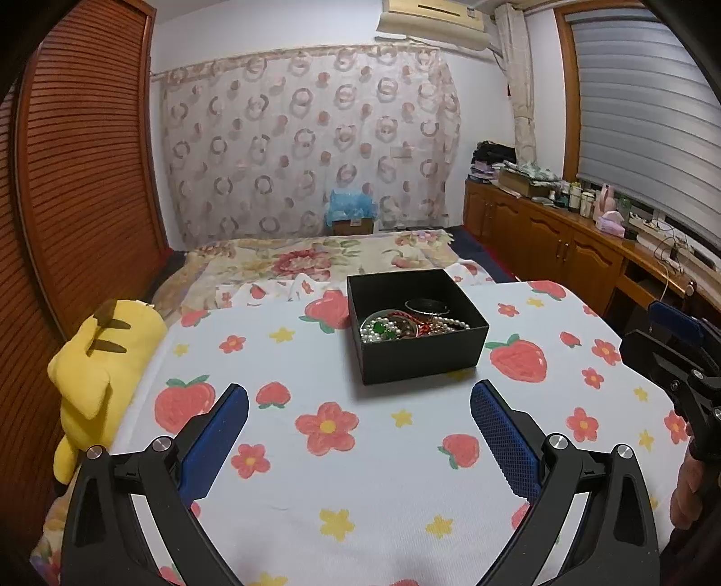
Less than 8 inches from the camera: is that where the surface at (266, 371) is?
Nope
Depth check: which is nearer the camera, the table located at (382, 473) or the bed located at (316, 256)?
table
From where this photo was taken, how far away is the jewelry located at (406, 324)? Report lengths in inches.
12.2
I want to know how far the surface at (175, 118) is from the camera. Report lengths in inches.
54.3
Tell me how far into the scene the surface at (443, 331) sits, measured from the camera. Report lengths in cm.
29.8
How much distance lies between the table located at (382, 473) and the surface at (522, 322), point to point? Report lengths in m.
0.283
